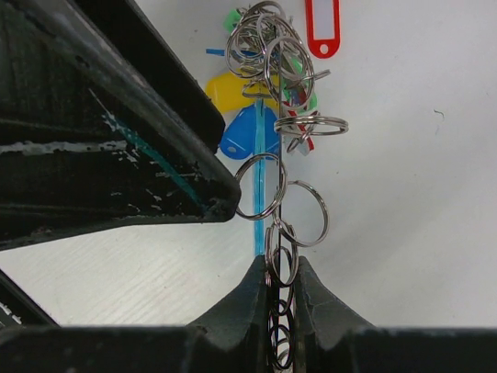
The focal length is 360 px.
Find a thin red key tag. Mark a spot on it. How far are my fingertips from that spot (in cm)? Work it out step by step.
Where the fingertips would meet: pixel (283, 262), depth ≈ 14.9 cm
Thin red key tag: pixel (322, 14), depth ≈ 23.1 cm
Ahead = object depth − fingertip depth = 23.1 − 14.9 = 8.2 cm
Right of the fingertips ≈ 2.5 cm
Down from the fingertips ≈ -15.2 cm
Total distance = √(ahead² + right² + down²) = √(8.2² + 2.5² + (-15.2)²) = 17.5 cm
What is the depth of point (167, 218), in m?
0.097
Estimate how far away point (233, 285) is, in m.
0.259
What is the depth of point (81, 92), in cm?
6.8
